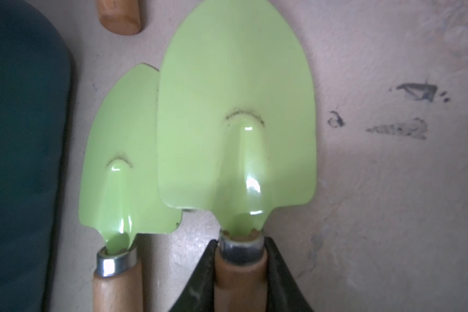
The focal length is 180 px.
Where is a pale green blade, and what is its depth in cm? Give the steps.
Location: (123, 208)
Opposite edges: (110, 90), (134, 238)
Apparent size = √((134 − 110)² + (238 − 90)²) = 150 px
True size ≈ 8.8 cm
Depth = focal length × true size / apparent size = 180 × 8.8 / 150 = 10.6 cm
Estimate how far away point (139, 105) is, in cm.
11.2
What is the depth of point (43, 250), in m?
0.116
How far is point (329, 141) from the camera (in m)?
0.094
